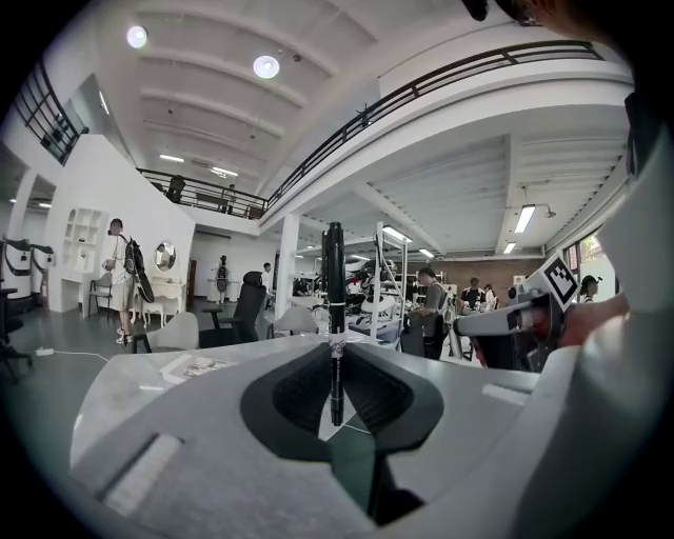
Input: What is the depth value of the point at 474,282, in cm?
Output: 368.4cm.
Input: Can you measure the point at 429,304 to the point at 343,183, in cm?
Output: 183.5cm.
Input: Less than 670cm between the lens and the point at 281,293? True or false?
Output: True.
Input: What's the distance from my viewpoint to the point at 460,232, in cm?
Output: 358.8cm.
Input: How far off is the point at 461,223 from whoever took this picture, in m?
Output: 3.095m.
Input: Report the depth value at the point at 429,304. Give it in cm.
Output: 159.9cm.
